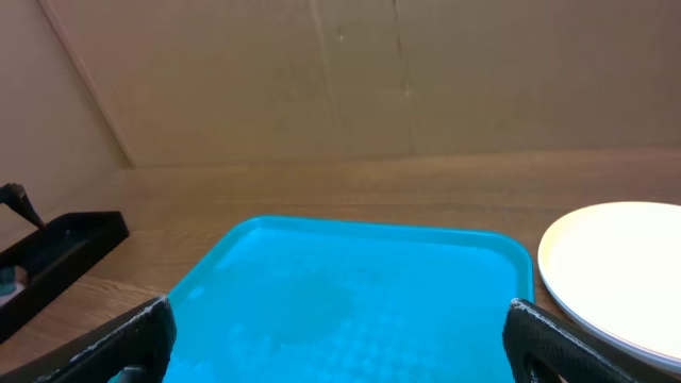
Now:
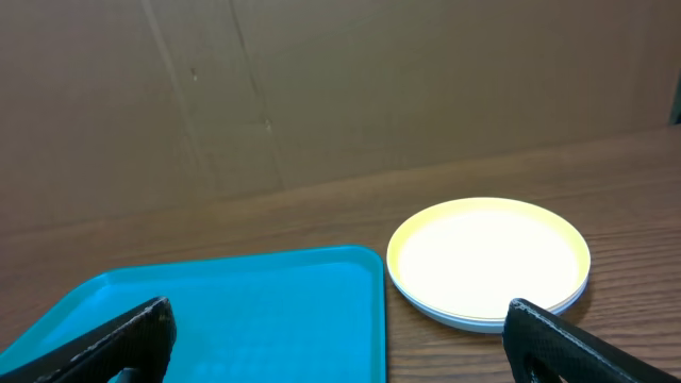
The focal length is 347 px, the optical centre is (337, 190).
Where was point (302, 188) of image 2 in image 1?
[433, 158]
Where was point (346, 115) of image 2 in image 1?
[495, 85]
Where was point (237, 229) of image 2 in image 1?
[369, 192]
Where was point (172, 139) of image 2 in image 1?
[312, 98]
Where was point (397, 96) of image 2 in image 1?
[563, 67]
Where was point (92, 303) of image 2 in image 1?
[247, 242]
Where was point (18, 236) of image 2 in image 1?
[183, 169]
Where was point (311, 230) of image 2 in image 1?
[445, 206]
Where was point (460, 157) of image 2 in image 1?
[630, 144]
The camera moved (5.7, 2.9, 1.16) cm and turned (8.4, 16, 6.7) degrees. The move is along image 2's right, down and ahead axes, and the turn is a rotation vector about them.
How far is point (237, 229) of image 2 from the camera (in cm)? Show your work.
Same point in image 1: (369, 192)
Lens distortion: small
Without the rotation = (369, 192) rotated by (-8.4, -16, -6.7) degrees = (274, 246)
Parallax in x = 274 - 237 = 37 px
Pixels from centre = 274 - 337 = -63 px
Depth = (focal length × move right - pixels from centre × move ahead) / parallax = (347 × 5.7 - (-63) × 1.16) / 37 = (1977.9 - (-73.08)) / 37 = 2050.98 / 37 = 55.4 cm
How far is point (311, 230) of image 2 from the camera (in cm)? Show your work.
Same point in image 1: (445, 206)
Lens distortion: small
Without the rotation = (445, 206) rotated by (-8.4, -16, -6.7) degrees = (350, 249)
Parallax in x = 350 - 311 = 39 px
Pixels from centre = 350 - 337 = 13 px
Depth = (focal length × move right - pixels from centre × move ahead) / parallax = (347 × 5.7 - 13 × 1.16) / 39 = (1977.9 - 15.08) / 39 = 1962.82 / 39 = 50.3 cm
